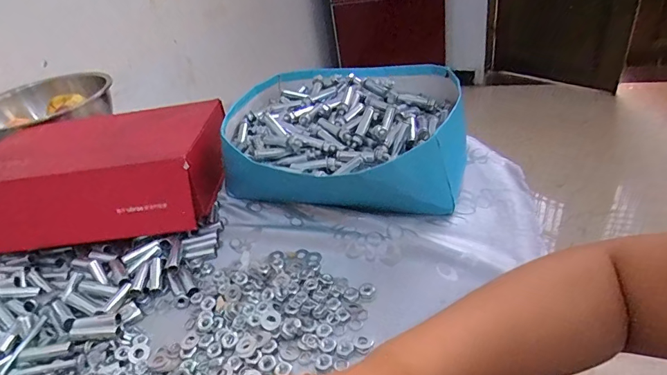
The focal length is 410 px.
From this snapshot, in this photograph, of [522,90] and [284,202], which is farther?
[522,90]

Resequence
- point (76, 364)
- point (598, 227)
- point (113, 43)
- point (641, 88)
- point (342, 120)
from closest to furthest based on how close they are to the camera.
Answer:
point (76, 364) → point (342, 120) → point (113, 43) → point (598, 227) → point (641, 88)

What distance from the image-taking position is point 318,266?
402 mm

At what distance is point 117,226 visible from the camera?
45.1 centimetres

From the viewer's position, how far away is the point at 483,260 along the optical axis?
15.00 inches

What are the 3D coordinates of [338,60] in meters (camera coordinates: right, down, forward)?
(0.029, -0.711, 2.296)

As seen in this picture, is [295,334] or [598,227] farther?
[598,227]

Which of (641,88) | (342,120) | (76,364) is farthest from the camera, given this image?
(641,88)

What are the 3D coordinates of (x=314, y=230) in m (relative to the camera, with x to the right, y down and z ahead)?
(-0.021, 0.047, 0.453)

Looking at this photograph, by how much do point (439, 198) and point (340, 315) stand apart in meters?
0.16

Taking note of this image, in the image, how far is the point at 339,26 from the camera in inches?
82.32

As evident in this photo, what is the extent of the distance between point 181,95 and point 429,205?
1045mm

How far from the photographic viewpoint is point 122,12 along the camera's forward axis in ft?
3.37

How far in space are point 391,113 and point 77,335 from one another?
1.246 ft

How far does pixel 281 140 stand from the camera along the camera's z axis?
1.503ft

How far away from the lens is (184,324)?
0.37 meters

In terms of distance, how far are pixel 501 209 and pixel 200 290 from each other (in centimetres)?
32.0

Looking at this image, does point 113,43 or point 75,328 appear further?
point 113,43

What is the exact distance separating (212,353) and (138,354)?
0.223 ft

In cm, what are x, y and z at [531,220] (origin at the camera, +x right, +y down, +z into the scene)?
(20.5, 3.4, 42.5)

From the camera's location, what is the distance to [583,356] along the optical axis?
27.4 centimetres

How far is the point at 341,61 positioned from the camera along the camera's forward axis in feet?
7.72

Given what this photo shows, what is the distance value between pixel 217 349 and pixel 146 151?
251 mm
